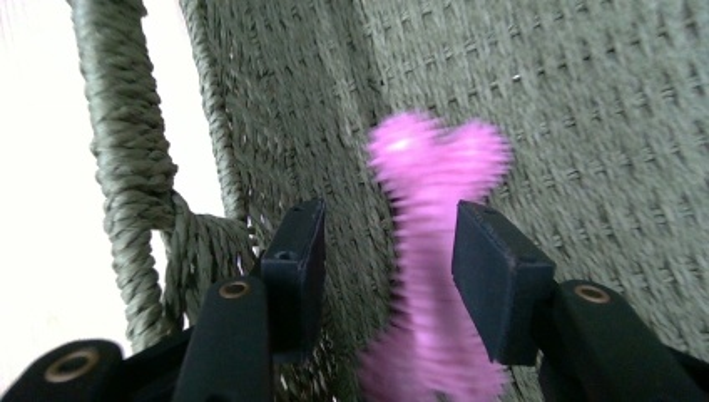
### Say the depth of the blurred pink bone-shaped toy at pixel (435, 252). Reply in plain English.
It's about 12.9 centimeters away.

### Depth to the spot at pixel (443, 59), please. Reply in plain English.
Estimated at 17.5 centimeters.

### Which one's nearer, the spot at pixel (61, 268) or the spot at pixel (572, 91)? Reply in plain English.
The spot at pixel (572, 91) is closest.

